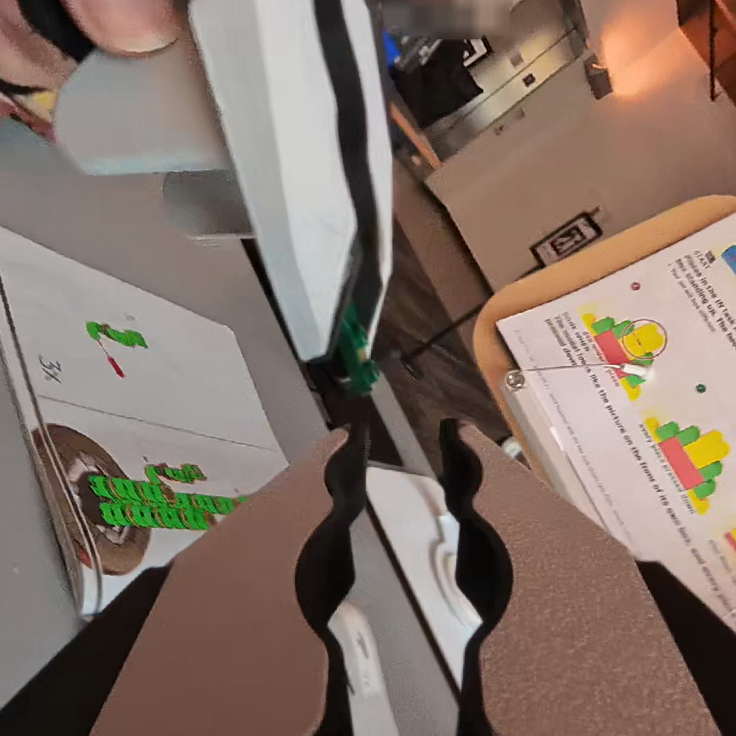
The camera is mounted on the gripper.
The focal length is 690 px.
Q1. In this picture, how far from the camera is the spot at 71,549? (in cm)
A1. 25.5 centimeters.

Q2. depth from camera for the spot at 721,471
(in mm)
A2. 422 millimeters.

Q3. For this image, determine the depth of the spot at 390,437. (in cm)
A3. 62.2 centimeters.

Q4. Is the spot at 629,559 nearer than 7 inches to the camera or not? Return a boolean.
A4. True

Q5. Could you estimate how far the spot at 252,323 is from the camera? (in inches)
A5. 20.7 inches.

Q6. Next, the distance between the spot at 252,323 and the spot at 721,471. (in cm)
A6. 34.1 centimeters.

